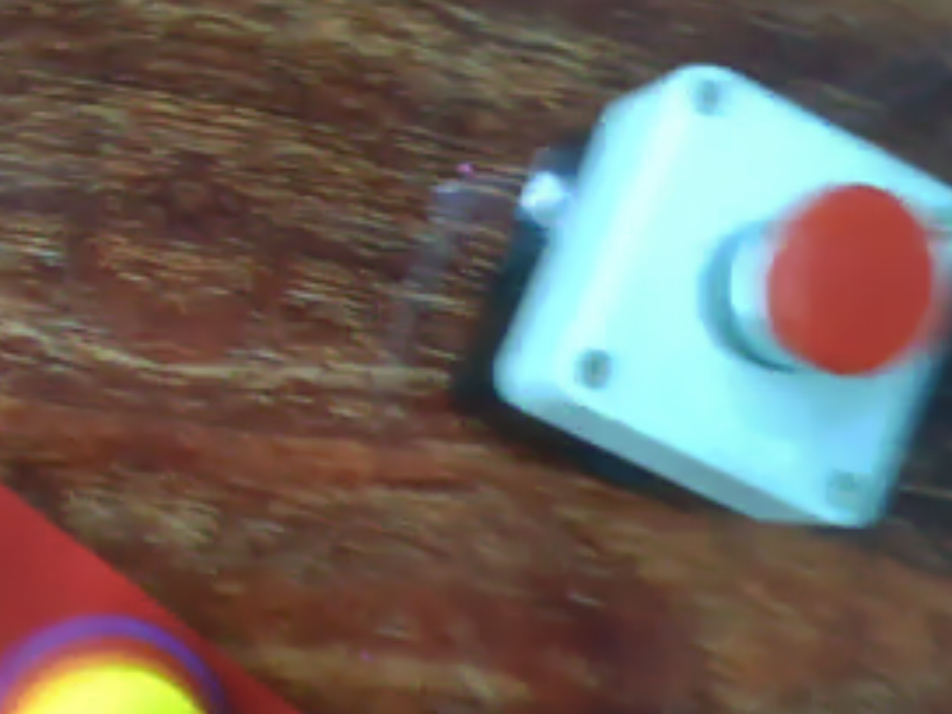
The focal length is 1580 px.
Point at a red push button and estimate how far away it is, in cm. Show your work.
Position in the image: (855, 288)
Edge pixels: (852, 187), (852, 372)
Size in the image = 372 − 187 = 185 px
Physical size ≈ 3.2 cm
Depth = focal length × physical size / size in the image = 1580 × 3.2 / 185 = 27.3 cm
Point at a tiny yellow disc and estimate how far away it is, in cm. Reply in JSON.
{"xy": [110, 705], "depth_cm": 29.3}
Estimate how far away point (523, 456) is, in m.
0.355
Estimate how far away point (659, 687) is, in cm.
36.2
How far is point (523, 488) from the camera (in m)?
0.355
